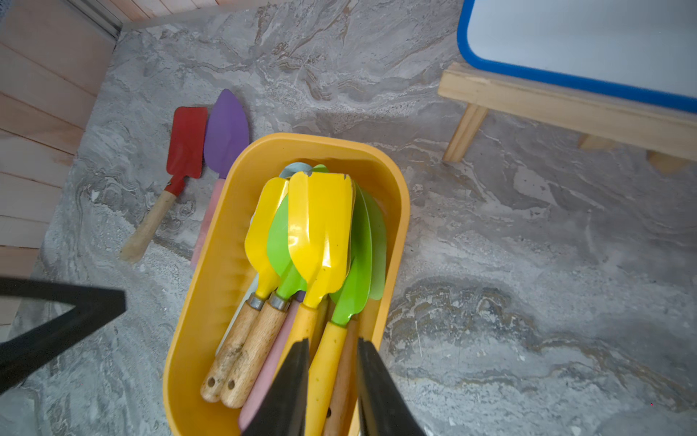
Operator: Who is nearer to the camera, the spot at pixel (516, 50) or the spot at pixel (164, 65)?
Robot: the spot at pixel (516, 50)
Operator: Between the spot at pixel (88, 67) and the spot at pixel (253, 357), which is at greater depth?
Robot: the spot at pixel (88, 67)
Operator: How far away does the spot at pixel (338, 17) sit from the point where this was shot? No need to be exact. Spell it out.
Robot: thirty centimetres
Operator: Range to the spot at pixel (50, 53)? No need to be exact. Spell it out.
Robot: forty-six centimetres
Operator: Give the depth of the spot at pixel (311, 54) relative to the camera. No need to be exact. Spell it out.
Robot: thirty-one centimetres
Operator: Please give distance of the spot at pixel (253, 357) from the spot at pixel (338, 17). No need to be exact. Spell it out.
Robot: thirty-six centimetres
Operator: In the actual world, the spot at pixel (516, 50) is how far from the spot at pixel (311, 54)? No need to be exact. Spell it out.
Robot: twenty-four centimetres
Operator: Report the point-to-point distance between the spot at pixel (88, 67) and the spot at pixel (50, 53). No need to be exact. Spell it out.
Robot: five centimetres
